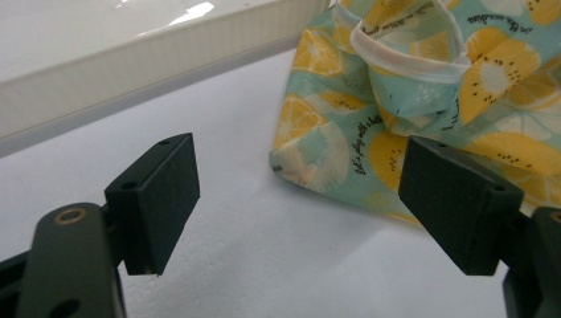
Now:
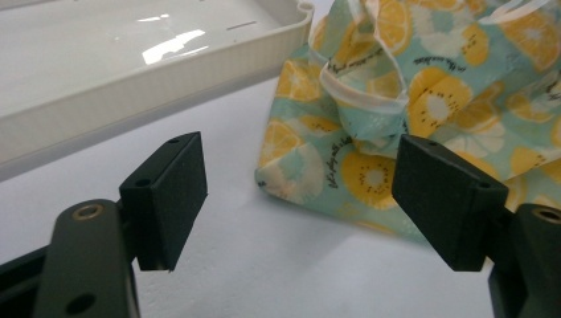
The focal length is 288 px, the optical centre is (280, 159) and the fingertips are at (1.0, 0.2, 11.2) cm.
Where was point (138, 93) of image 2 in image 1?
[138, 64]
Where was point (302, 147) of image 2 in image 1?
[324, 126]
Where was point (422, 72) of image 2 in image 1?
[477, 33]
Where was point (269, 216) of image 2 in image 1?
[285, 206]
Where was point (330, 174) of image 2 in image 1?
[356, 158]
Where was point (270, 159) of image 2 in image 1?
[287, 140]
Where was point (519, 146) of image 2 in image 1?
out of view
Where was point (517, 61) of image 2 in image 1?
out of view
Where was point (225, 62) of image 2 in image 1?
[236, 30]
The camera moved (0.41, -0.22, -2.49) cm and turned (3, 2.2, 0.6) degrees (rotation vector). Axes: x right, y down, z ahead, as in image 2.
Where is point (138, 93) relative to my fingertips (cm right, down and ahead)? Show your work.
Match in image 1: (138, 64)
Lens distortion: small
Without the rotation = (138, 64) rotated by (-3, -2.2, -0.6) degrees = (125, 80)
Shift in x = 125 - 138 = -13 px
Pixels from centre = 125 - 280 = -155 px
Depth = (focal length · move right - pixels from centre · move ahead) / shift = (288 · 0.41 - (-155) · (-2.49)) / (-13) = (118.08 - 385.95) / (-13) = -267.87 / (-13) = 20.6 cm
Right of the camera = (x - centre x) · depth / focal length = (138 - 280) · 20.6 / 288 = -10.2 cm
Down from the camera = (y - centre y) · depth / focal length = (93 - 159) · 20.6 / 288 = -4.7 cm
From the fingertips = (right, down, depth) - fingertips = (-10.2, -4.7, 20.6) - (1.0, 0.2, 11.2) = (-11.2, -4.9, 9.4) cm
Between the fingers? no
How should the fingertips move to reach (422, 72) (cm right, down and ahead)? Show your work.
Match in image 1: (477, 33)
Lens distortion: small
Without the rotation = (477, 33) rotated by (-3, -2.2, -0.6) degrees = (456, 52)
Shift in x = 456 - 422 = 34 px
Pixels from centre = 456 - 280 = 176 px
Depth = (focal length · move right - pixels from centre · move ahead) / shift = (288 · 0.41 - 176 · (-2.49)) / 34 = (118.08 - (-438.24)) / 34 = 556.32 / 34 = 16.4 cm
Right of the camera = (x - centre x) · depth / focal length = (422 - 280) · 16.4 / 288 = 8.1 cm
Down from the camera = (y - centre y) · depth / focal length = (72 - 159) · 16.4 / 288 = -5.0 cm
From the fingertips = (right, down, depth) - fingertips = (8.1, -5.0, 16.4) - (1.0, 0.2, 11.2) = (7.1, -5.2, 5.2) cm
Between the fingers? no
